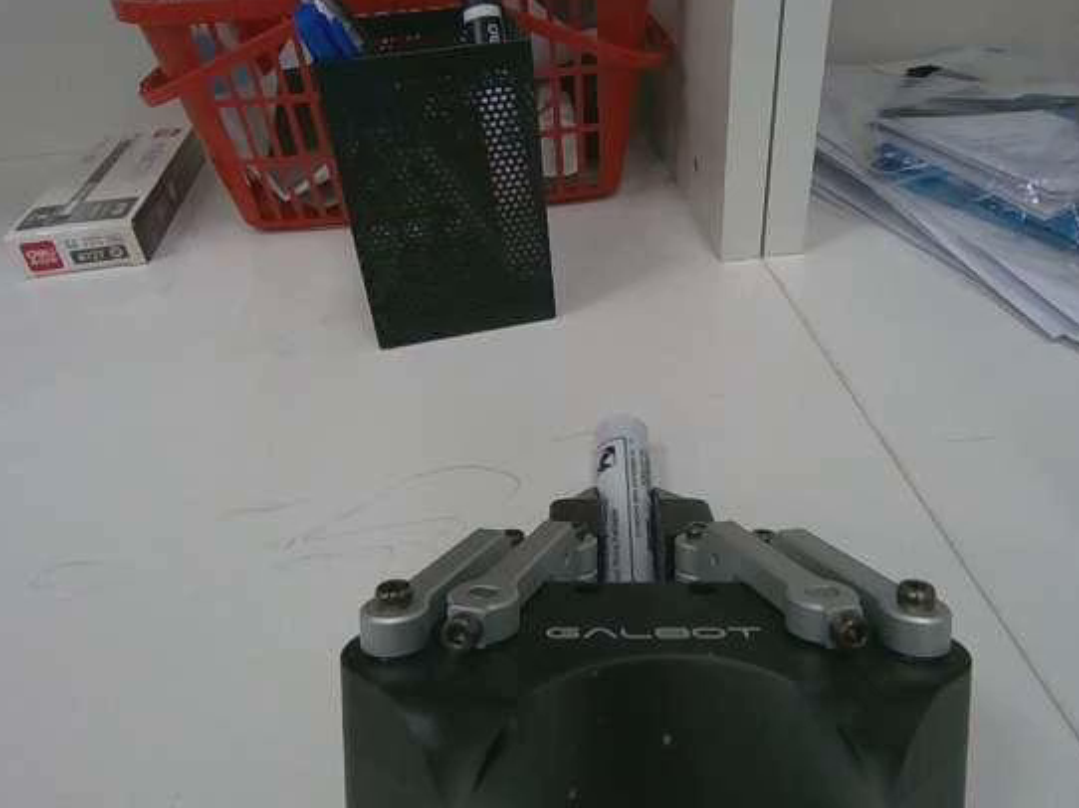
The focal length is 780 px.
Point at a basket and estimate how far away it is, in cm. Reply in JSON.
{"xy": [214, 20], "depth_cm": 31.4}
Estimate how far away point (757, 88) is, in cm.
30.3
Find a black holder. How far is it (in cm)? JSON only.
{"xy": [431, 116], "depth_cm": 26.0}
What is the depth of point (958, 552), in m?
0.211
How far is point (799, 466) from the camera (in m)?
0.240
